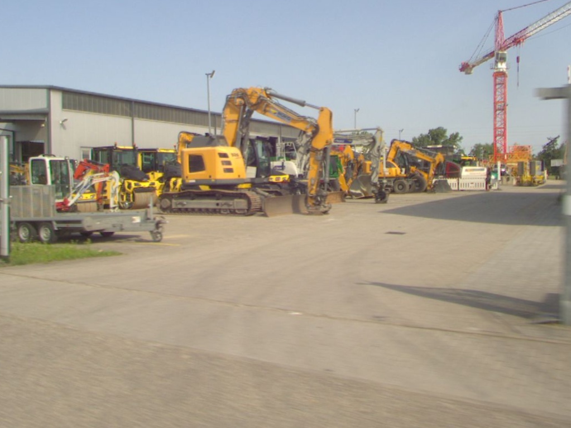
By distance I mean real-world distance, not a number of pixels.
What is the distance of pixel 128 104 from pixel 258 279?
137 ft

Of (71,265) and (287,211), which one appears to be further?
(287,211)

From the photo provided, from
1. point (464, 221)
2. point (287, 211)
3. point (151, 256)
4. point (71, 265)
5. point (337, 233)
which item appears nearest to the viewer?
point (71, 265)

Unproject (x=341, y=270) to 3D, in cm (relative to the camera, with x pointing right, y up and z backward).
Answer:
(86, -84, -867)

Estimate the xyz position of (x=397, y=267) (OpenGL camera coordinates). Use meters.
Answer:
(1.80, -0.82, -8.98)

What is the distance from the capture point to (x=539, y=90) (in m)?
4.85

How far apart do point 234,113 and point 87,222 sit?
435 inches

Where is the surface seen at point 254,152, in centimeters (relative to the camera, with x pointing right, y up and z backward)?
(-126, 240, -2182)

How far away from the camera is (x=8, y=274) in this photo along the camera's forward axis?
8.19 metres

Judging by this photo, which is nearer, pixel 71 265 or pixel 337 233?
pixel 71 265

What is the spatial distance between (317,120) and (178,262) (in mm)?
11484

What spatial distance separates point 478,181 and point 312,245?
38469 millimetres

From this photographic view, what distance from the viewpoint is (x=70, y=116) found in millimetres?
40724

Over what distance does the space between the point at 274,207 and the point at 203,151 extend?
3515mm

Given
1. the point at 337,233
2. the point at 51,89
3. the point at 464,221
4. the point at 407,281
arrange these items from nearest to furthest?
the point at 407,281 → the point at 337,233 → the point at 464,221 → the point at 51,89

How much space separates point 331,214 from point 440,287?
13214 mm

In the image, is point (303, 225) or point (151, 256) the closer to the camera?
point (151, 256)

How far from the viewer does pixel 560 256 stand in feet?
32.7

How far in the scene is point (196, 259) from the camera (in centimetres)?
983

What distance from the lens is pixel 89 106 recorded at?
42.4 metres

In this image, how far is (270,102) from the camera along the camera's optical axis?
67.5 ft

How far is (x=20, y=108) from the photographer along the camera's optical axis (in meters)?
40.9

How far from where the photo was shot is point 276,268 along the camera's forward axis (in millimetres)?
9005
